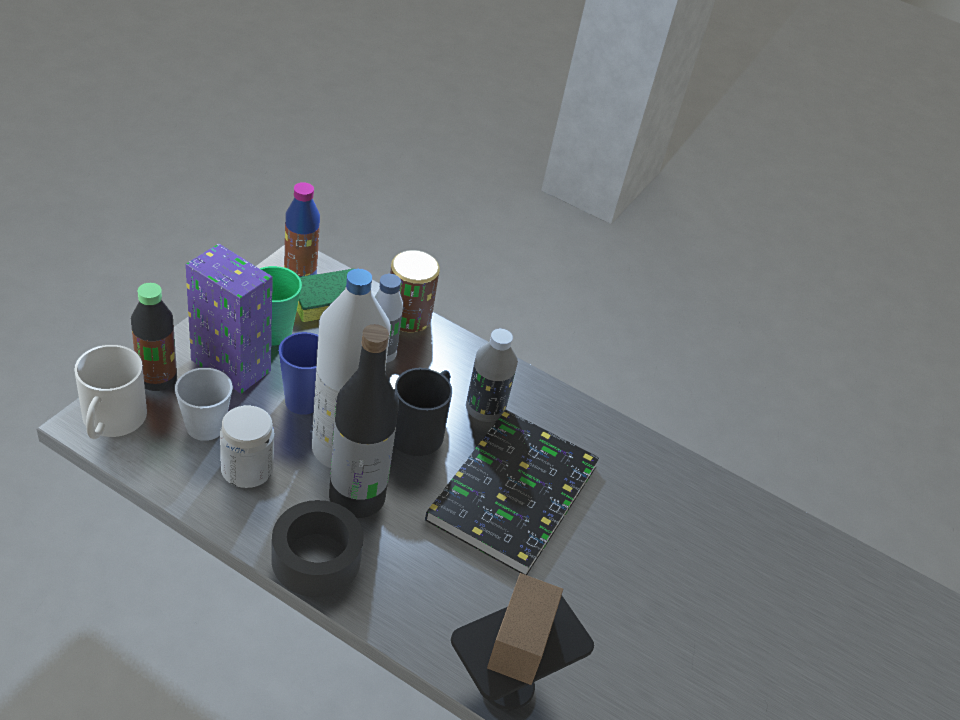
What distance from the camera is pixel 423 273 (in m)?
1.594

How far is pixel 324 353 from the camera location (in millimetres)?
1311

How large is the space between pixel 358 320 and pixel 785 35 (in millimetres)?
3974

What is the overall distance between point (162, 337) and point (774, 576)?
2.908 feet

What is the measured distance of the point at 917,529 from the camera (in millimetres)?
2747

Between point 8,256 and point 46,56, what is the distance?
1.078 metres

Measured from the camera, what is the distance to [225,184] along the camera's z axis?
3.330 meters

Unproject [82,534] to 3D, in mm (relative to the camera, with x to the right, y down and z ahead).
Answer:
(-885, 389, 2362)

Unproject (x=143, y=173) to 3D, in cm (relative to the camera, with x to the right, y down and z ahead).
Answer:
(-104.9, -58.2, 330.7)

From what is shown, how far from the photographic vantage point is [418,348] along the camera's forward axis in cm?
163.7

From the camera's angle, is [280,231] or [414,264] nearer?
[414,264]

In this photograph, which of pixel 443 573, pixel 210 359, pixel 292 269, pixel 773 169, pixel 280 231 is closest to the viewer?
pixel 443 573

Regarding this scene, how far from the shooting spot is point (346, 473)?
1336 millimetres

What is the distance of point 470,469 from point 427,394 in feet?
0.422

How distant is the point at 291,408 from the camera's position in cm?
150.2

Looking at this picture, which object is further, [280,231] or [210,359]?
[280,231]

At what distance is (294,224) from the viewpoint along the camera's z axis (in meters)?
1.621
